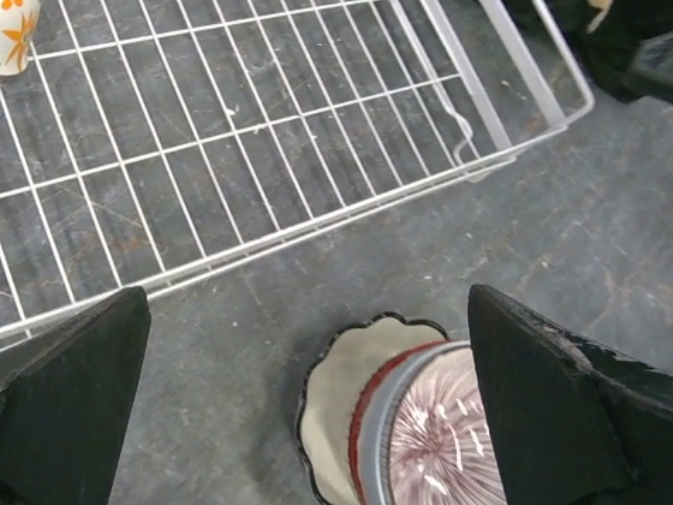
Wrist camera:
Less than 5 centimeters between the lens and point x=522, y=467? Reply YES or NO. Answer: NO.
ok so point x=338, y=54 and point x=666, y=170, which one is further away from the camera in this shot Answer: Point x=666, y=170.
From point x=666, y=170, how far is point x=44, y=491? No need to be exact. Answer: 66 centimeters.
